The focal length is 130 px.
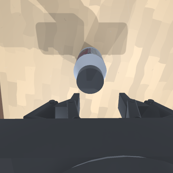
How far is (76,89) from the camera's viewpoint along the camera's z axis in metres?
0.270

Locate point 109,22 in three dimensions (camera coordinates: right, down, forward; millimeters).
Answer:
(38, -107, 218)

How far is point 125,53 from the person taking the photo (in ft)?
0.782

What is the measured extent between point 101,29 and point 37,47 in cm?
11.8

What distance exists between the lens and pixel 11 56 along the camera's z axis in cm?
24.5

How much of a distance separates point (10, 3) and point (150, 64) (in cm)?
25.7

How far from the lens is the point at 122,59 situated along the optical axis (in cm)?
24.3

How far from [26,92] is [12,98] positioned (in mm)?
36

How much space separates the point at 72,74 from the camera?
0.257 metres

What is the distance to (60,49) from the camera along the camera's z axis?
0.238 meters

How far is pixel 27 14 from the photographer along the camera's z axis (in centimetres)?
21.7

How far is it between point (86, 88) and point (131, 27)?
0.147m

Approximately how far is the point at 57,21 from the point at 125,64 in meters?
0.140

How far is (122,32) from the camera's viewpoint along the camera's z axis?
0.224 metres

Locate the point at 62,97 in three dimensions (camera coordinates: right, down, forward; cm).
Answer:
(-5.0, 2.2, 27.8)

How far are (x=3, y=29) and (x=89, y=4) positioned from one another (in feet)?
0.492

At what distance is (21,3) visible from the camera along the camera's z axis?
8.30 inches

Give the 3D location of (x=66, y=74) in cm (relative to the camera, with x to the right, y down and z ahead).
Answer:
(-3.9, -2.4, 25.7)
